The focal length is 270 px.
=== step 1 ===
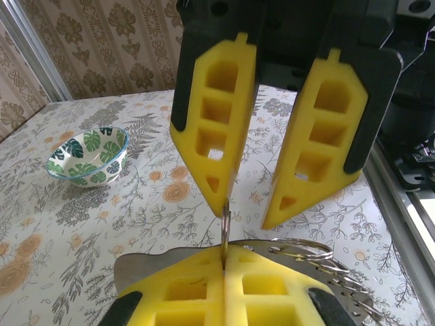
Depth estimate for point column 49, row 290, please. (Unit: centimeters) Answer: 29.0 centimetres
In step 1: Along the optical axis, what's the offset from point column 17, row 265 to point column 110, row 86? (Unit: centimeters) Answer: 40.8 centimetres
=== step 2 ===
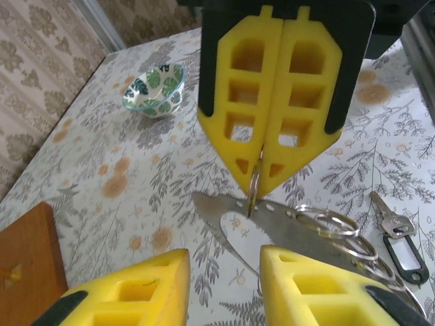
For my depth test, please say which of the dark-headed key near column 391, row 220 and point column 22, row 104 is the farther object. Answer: point column 22, row 104
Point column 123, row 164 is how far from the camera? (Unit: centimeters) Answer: 44.5 centimetres
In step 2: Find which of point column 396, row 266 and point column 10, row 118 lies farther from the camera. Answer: point column 10, row 118
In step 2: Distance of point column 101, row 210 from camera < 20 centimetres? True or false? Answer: false
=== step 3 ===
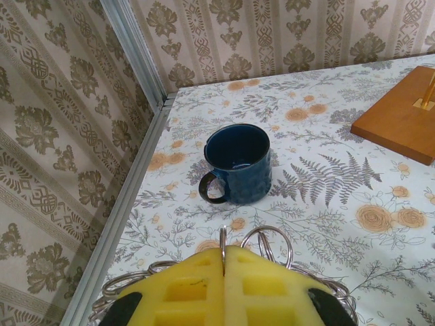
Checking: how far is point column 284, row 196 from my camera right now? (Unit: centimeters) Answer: 38.6 centimetres
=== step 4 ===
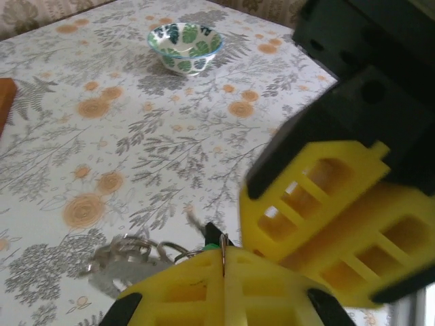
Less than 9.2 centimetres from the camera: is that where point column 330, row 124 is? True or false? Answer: true
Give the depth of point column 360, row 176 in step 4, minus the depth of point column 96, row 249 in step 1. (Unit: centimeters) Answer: -24.8 centimetres
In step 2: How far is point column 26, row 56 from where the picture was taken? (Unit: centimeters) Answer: 58.5 centimetres
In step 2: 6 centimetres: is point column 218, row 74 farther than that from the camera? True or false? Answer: true
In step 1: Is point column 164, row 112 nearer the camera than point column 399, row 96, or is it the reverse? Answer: point column 399, row 96
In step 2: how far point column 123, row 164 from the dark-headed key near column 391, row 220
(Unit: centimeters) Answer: 38.2 centimetres
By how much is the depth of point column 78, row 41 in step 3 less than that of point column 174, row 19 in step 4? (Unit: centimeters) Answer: 14.8 centimetres
